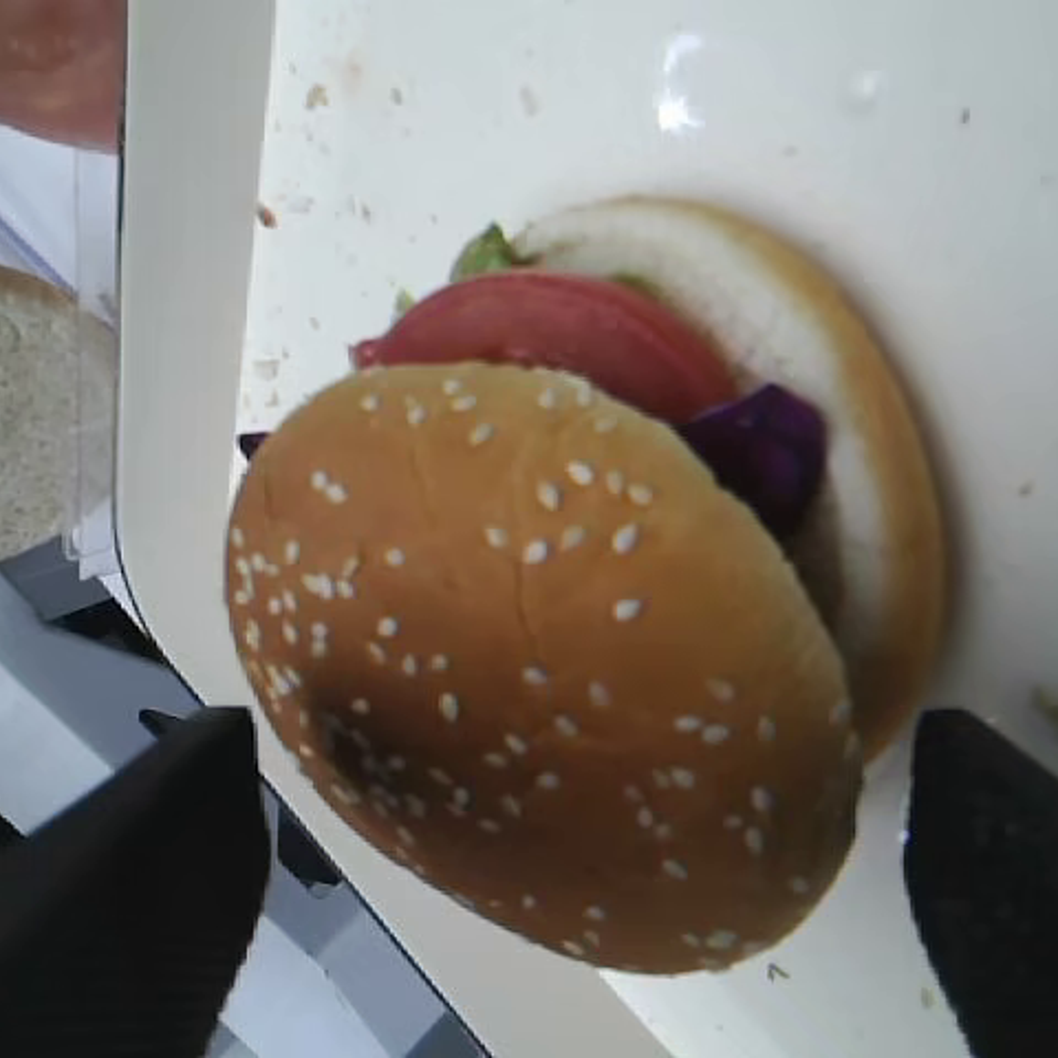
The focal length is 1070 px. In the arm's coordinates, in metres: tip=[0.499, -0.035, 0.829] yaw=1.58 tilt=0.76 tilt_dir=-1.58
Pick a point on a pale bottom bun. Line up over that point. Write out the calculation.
Pale bottom bun: pixel (847, 463)
Spot straight below the gripper: (586, 793)
Error right in the image ≈ 0.011 m
Error up in the image ≈ 0.033 m
Image right, in the arm's axes = (cos(yaw), sin(yaw)) = (cos(1.58), sin(1.58)) = (-0.009, 1.000)
Image up, in the arm's axes = (-sin(yaw), cos(yaw)) = (-1.000, -0.009)
Move = error right * image right + error up * image up = 0.011 * (-0.009, 1.000) + 0.033 * (-1.000, -0.009) = (-0.033, 0.011) m
Target = tip + move = (0.499, -0.035) + (-0.033, 0.011) = (0.466, -0.024) m
Length of the move = sqrt((-0.033)^2 + 0.011^2) = 0.035 m
Lined up already (within 0.02 m)? 0.035 >= 0.02, so no
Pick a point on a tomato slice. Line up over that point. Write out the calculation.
Tomato slice: pixel (549, 331)
Spot straight below the gripper: (586, 793)
Error right in the image ≈ -0.024 m
Error up in the image ≈ 0.045 m
Image right, in the arm's axes = (cos(yaw), sin(yaw)) = (cos(1.58), sin(1.58)) = (-0.009, 1.000)
Image up, in the arm's axes = (-sin(yaw), cos(yaw)) = (-1.000, -0.009)
Move = error right * image right + error up * image up = -0.024 * (-0.009, 1.000) + 0.045 * (-1.000, -0.009) = (-0.045, -0.024) m
Target = tip + move = (0.499, -0.035) + (-0.045, -0.024) = (0.454, -0.059) m
Length of the move = sqrt((-0.045)^2 + (-0.024)^2) = 0.051 m
Lined up already (within 0.02 m)? 0.051 >= 0.02, so no
